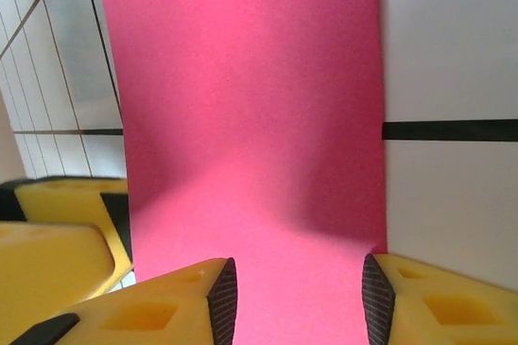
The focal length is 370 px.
how should the end effector move to reach the pink sheet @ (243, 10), relative to itself
Use centimetres.
1.5 cm left, 5.8 cm up, 3.7 cm forward
